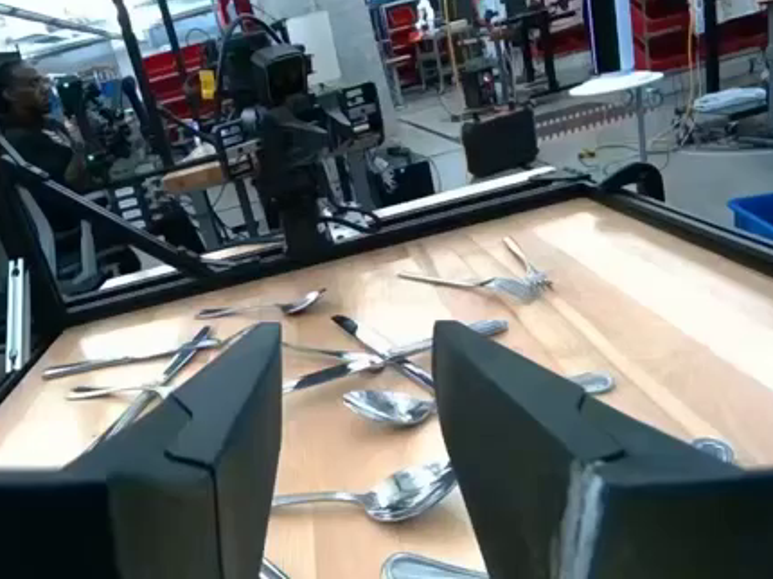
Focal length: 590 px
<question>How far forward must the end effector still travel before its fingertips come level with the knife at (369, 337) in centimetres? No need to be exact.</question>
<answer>~37 centimetres</answer>
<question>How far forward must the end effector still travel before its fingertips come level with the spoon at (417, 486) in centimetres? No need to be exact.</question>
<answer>~16 centimetres</answer>
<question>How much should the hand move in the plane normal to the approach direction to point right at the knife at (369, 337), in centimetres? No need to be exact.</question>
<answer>right by 5 centimetres / down by 20 centimetres</answer>
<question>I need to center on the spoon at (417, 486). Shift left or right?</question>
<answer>right</answer>
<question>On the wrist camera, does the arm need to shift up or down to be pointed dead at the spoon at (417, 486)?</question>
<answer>down</answer>
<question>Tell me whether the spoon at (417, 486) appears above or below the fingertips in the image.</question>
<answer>below</answer>
